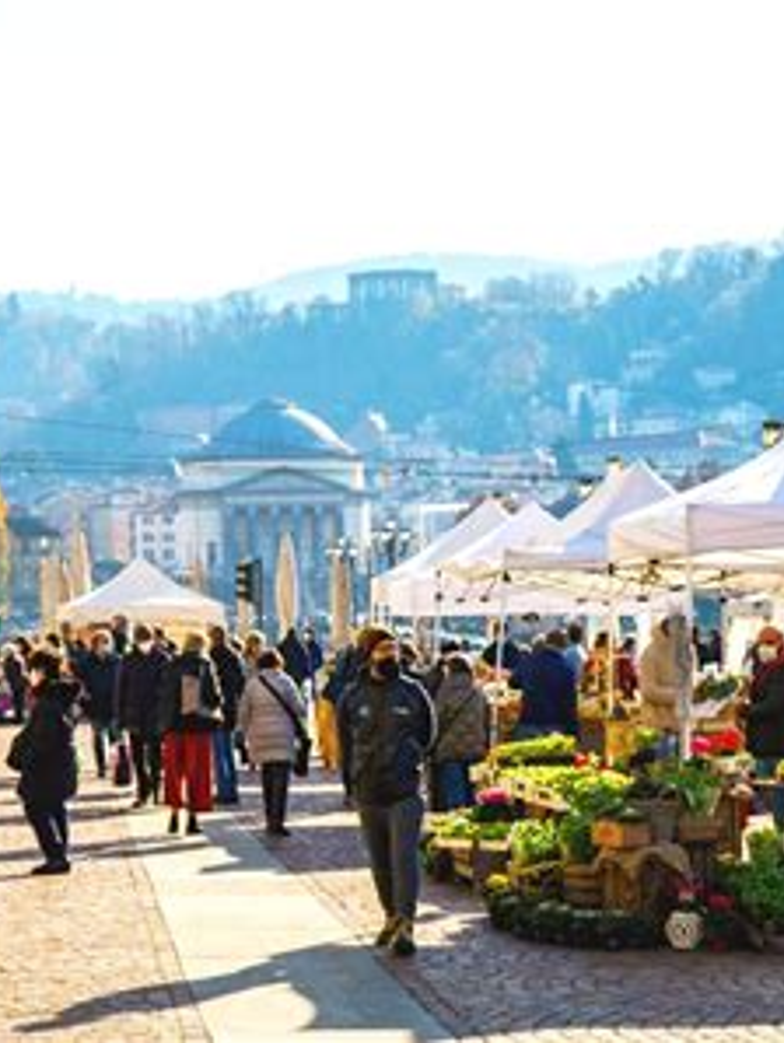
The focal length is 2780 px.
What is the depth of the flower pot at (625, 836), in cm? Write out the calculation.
Edge pixels: (591, 835), (650, 833)
Physical size ≈ 35.6 cm
Size in pixels = √((650 − 591)² + (835 − 833)²) = 59 px
Depth = focal length × physical size ÷ size in pixels = 2780 × 35.6 ÷ 59 = 1677.4 cm
